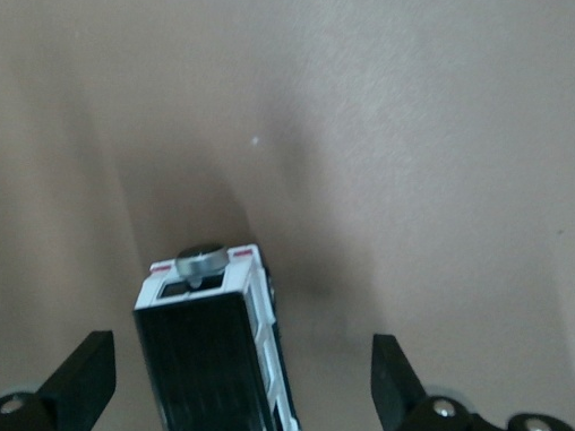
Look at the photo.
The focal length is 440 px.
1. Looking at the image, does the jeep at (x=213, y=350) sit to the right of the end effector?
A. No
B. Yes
A
